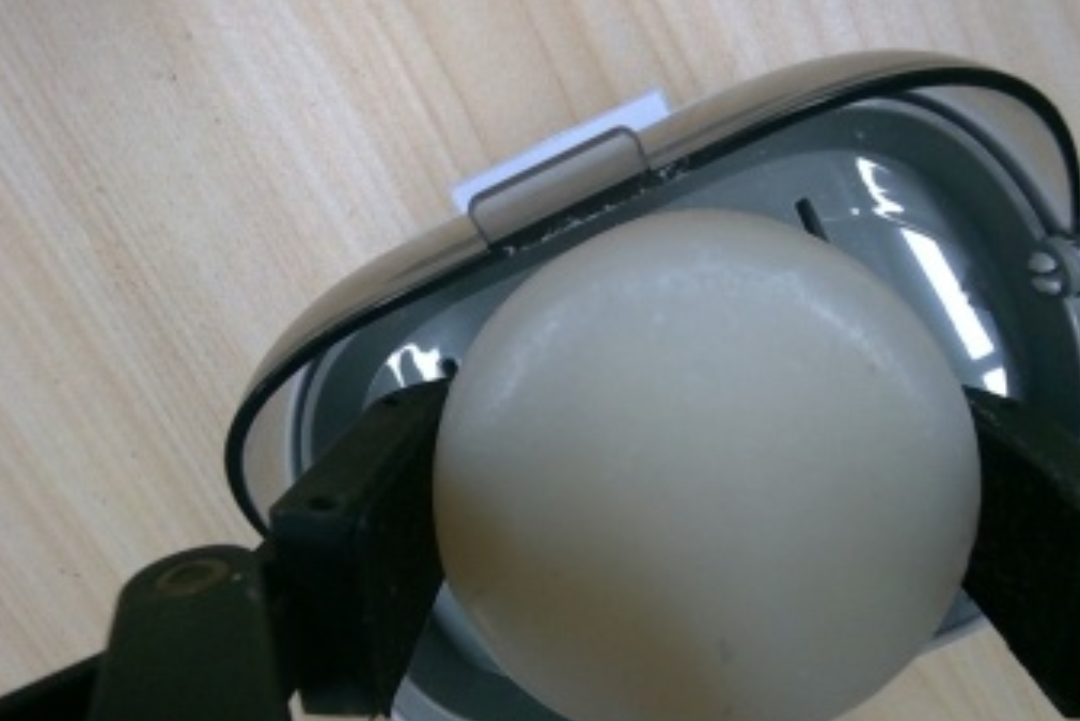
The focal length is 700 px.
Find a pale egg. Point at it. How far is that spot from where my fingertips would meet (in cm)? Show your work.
Where the fingertips would meet: pixel (685, 421), depth ~ 11.2 cm
Pale egg: pixel (706, 479), depth ~ 7.5 cm
Forward = object depth - fingertip depth = 7.5 - 11.2 = -3.7 cm
Right of the fingertips ~ -0.1 cm
Down from the fingertips ~ 0.4 cm
Distance = sqrt(forward**2 + right**2 + down**2) = sqrt((-3.7)**2 + (-0.1)**2 + 0.4**2) = 3.7 cm
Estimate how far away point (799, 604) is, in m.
0.078
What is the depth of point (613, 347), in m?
0.073
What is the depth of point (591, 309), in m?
0.073
